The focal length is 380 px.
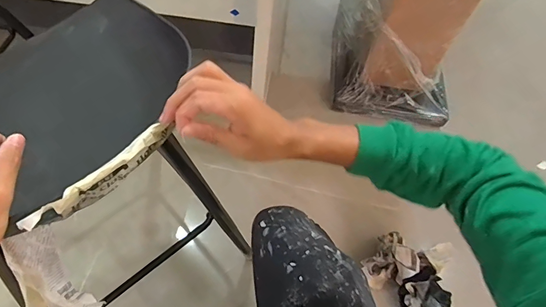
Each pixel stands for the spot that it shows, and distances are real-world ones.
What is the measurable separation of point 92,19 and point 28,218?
403 millimetres

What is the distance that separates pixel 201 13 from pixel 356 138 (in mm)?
851

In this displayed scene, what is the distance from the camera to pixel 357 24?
134.6cm

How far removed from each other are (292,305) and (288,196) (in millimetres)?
513

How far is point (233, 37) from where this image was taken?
125.2 cm

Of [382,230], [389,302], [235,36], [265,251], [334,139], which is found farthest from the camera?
[235,36]

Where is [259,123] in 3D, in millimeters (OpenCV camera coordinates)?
(-16, -32, 397)

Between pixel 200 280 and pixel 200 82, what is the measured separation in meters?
0.74

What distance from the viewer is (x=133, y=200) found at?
41.06 inches

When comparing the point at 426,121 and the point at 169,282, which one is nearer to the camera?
the point at 169,282

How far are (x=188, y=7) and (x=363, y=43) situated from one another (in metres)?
0.58

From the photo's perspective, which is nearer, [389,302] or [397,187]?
[397,187]

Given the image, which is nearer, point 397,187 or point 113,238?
point 397,187

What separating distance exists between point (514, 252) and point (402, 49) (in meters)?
0.91

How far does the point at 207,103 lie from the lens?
0.37 metres

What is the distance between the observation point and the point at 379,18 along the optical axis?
114.1cm

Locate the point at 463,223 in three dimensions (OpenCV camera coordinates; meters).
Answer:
(0.209, 0.077, 0.441)

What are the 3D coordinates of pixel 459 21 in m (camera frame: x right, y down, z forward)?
(0.509, -0.365, 1.104)

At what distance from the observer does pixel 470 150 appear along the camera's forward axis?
0.45m

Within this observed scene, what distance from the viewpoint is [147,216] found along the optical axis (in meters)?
1.05

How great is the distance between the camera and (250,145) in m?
0.40

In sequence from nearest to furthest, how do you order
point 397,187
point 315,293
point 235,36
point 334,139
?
point 334,139
point 397,187
point 315,293
point 235,36

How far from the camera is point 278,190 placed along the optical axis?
1.14 m
